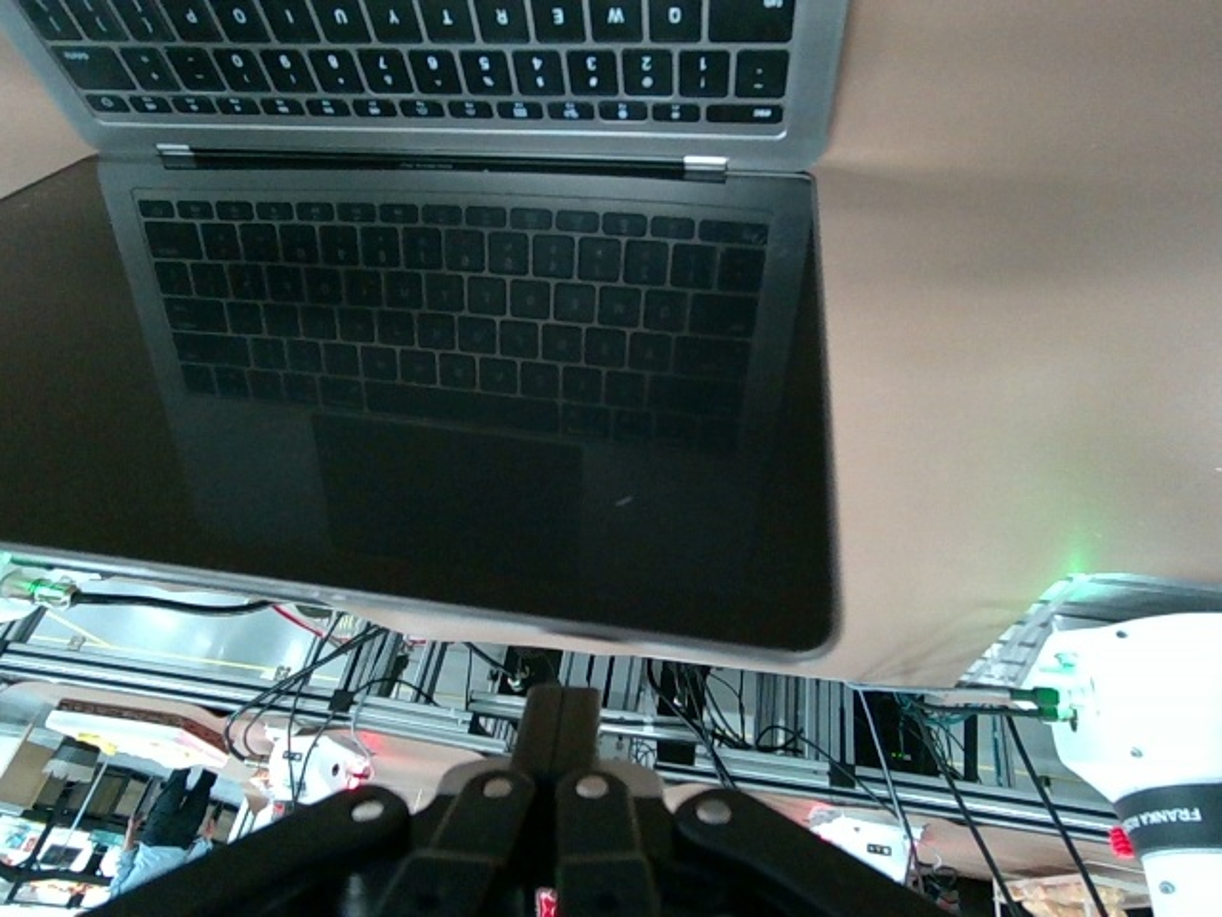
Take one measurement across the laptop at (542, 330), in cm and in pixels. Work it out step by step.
Actual size ~ 20.8 cm
Edge pixels: (142, 330), (820, 330)
Size in pixels = 820 - 142 = 678 px
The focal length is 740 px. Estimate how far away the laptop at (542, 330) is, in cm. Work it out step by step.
Distance from the camera = focal length * actual size / size in pixels = 740 * 20.8 / 678 = 22.7 cm
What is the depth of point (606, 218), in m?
0.260
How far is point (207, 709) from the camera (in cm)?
138.8
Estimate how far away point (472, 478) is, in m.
0.183
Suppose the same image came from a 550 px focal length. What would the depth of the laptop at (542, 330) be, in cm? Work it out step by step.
Distance from the camera = focal length * actual size / size in pixels = 550 * 20.8 / 678 = 16.9 cm
